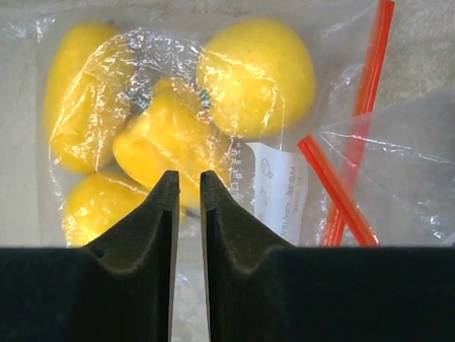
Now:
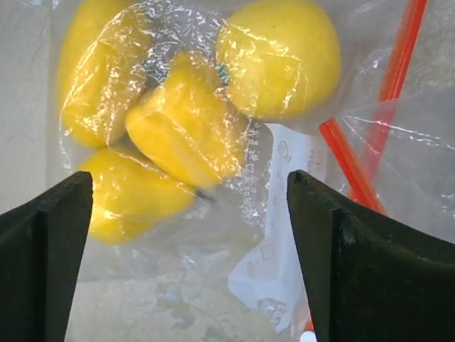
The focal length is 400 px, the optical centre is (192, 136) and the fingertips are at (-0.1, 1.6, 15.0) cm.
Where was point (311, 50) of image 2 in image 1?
[285, 71]
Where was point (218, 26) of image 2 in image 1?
[196, 53]
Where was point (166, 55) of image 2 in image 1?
[149, 82]
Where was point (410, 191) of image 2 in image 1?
[389, 200]
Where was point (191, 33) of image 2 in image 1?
[171, 61]
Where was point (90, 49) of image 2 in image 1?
[75, 80]
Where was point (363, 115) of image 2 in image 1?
[339, 130]
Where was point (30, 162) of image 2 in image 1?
[22, 192]
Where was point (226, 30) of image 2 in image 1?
[204, 57]
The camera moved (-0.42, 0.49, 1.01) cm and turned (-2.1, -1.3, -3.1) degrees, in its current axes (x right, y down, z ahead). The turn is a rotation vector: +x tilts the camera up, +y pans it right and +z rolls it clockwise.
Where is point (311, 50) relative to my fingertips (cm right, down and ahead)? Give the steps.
Match in image 1: (285, 71)
Lens distortion: small
Corrected for the turn = (285, 71) rotated by (2.1, 1.3, 3.1) degrees = (299, 61)
Disparity in x = 299 - 311 = -12 px
Pixels from centre = 299 - 192 = 107 px
Depth = (focal length * move right - pixels from centre * move ahead) / disparity = (400 * (-0.42) - 107 * 1.01) / (-12) = (-168 - 108.07) / (-12) = -276.07 / (-12) = 23.0 cm
Right of the camera = (x - centre x) * depth / focal length = (311 - 192) * 23.0 / 400 = 6.8 cm
Down from the camera = (y - centre y) * depth / focal length = (50 - 136) * 23.0 / 400 = -4.9 cm
From the fingertips = (right, down, depth) - fingertips = (6.8, -4.9, 23.0) - (-0.1, 1.6, 15.0) = (6.9, -6.5, 8.0) cm
If I closed now, would that point be between the fingertips? no
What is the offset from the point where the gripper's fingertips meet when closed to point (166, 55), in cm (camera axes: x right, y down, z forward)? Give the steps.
Match in image 1: (149, 82)
Lens distortion: small
Corrected for the turn = (149, 82) rotated by (2.1, 1.3, 3.1) degrees = (161, 65)
Disparity in y = 65 - 55 = 10 px
Pixels from centre = 65 - 136 = -71 px
Depth = (focal length * move down - pixels from centre * move ahead) / disparity = (400 * 0.49 - (-71) * 1.01) / 10 = (196 - (-71.71)) / 10 = 267.71 / 10 = 26.8 cm
Right of the camera = (x - centre x) * depth / focal length = (166 - 192) * 26.8 / 400 = -1.7 cm
Down from the camera = (y - centre y) * depth / focal length = (55 - 136) * 26.8 / 400 = -5.4 cm
From the fingertips = (right, down, depth) - fingertips = (-1.7, -5.4, 26.8) - (-0.1, 1.6, 15.0) = (-1.6, -7.0, 11.8) cm
If I closed now, would that point be between the fingertips? no
